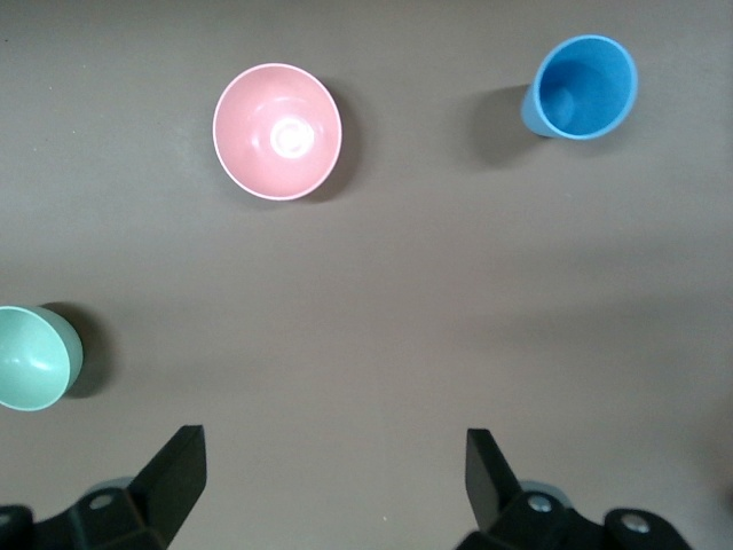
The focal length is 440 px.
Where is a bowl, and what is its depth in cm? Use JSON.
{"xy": [276, 115], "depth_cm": 49.7}
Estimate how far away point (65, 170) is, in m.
0.546
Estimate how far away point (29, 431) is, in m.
0.625
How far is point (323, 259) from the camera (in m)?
0.535
